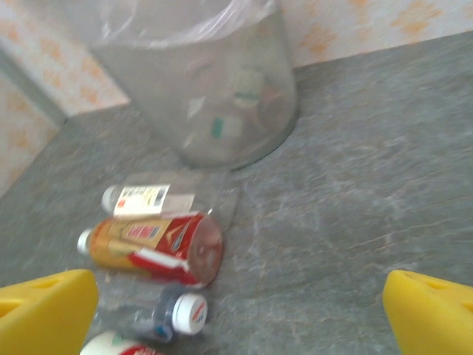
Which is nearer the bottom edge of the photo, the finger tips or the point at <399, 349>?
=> the point at <399, 349>
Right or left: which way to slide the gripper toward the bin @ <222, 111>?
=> left
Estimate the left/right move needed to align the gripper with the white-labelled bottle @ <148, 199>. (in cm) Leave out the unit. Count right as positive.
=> -11.2
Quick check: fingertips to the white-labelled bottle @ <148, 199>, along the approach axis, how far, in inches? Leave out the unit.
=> 9.3
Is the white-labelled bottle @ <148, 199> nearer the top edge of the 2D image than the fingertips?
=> yes
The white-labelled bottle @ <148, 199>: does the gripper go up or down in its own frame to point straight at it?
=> down
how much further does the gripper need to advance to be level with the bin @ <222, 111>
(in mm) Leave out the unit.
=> 276
